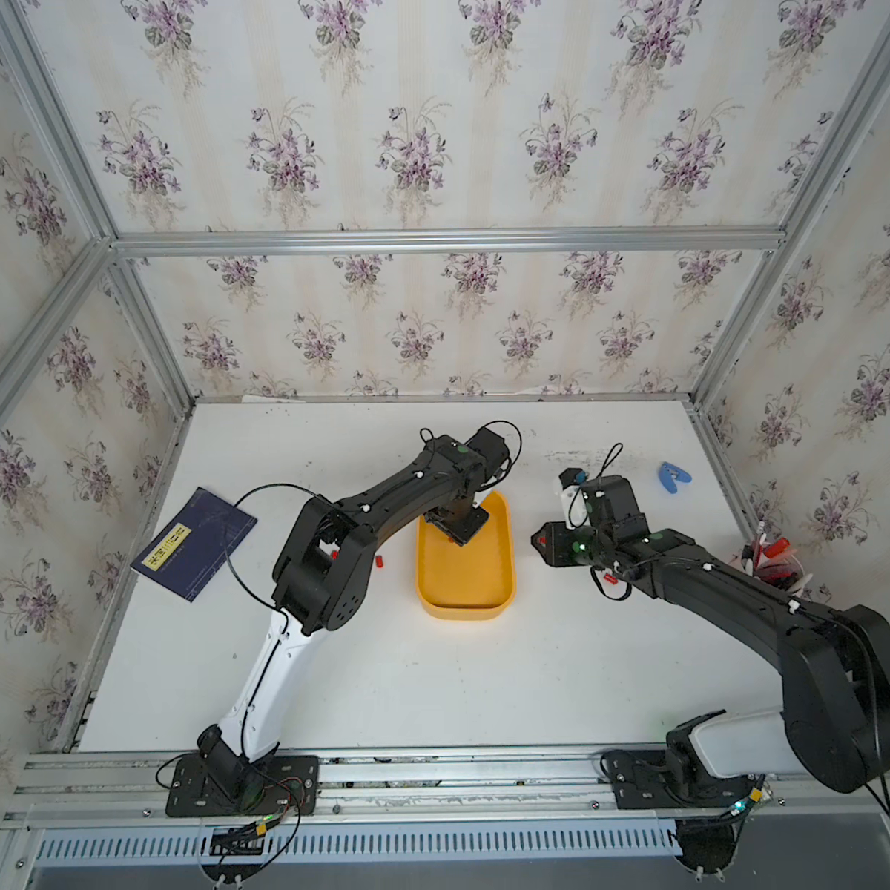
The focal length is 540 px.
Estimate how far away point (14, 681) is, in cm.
76.2
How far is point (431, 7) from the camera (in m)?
0.744
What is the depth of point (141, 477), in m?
1.092
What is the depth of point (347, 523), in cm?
59.8
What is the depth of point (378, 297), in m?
1.087
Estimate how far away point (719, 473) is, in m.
1.132
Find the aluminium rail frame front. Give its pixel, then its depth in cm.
(540, 819), 72.7 cm
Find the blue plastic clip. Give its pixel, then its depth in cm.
(667, 471), 108.5 cm
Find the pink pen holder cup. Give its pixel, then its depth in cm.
(778, 564), 86.1 cm
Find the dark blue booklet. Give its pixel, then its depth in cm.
(184, 556), 95.9 cm
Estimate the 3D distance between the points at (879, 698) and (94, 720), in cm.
96.6
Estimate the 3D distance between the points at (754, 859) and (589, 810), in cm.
21.7
